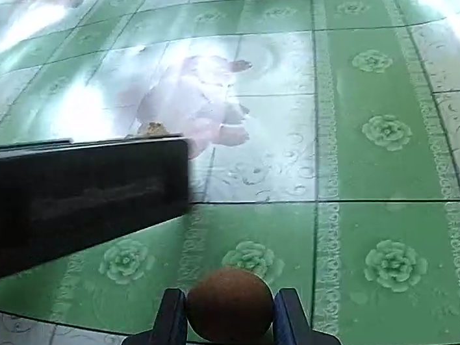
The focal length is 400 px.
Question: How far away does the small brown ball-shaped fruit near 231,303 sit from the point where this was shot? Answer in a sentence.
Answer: The estimated depth of the small brown ball-shaped fruit near 231,303 from the camera is 112 millimetres.

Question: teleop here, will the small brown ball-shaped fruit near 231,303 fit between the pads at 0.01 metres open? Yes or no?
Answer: no

